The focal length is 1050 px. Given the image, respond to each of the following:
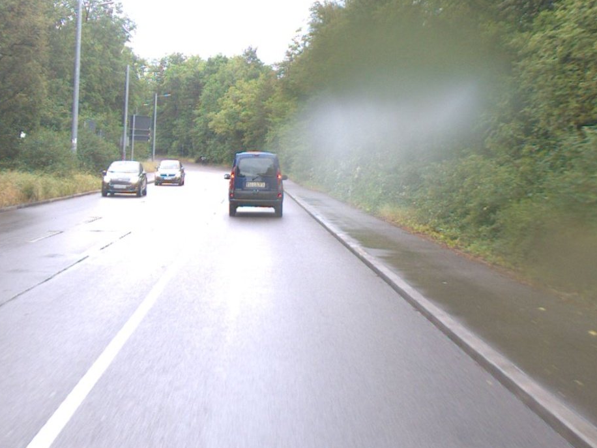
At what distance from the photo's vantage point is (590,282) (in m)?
13.3

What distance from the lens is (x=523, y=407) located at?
6996mm

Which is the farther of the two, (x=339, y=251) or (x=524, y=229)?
(x=339, y=251)

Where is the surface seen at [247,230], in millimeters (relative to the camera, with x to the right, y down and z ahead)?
(-1173, 142, 24513)

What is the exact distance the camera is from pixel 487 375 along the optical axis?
8065 millimetres

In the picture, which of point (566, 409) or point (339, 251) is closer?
point (566, 409)

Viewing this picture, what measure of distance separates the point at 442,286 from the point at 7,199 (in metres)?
21.0

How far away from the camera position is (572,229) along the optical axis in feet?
44.4

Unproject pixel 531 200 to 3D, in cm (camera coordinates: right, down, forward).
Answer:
(382, -37, 1727)

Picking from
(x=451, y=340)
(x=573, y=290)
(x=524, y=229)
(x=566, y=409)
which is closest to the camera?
(x=566, y=409)

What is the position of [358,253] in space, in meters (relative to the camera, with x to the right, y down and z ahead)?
(1.04, 0.49, 18.45)

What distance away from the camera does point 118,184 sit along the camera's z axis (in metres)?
45.1

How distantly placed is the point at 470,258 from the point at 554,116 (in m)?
2.68

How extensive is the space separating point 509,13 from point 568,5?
2.36 m

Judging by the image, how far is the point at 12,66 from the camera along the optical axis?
110 feet

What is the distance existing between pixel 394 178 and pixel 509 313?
21.5m

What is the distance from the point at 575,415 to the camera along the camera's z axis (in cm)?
625

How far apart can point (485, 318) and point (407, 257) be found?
260 inches

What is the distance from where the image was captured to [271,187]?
30.3 m

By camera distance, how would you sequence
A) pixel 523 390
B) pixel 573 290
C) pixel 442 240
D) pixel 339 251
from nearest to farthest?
pixel 523 390, pixel 573 290, pixel 339 251, pixel 442 240

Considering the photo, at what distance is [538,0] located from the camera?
1852cm

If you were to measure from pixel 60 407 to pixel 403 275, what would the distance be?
782 cm

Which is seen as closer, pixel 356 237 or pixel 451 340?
pixel 451 340
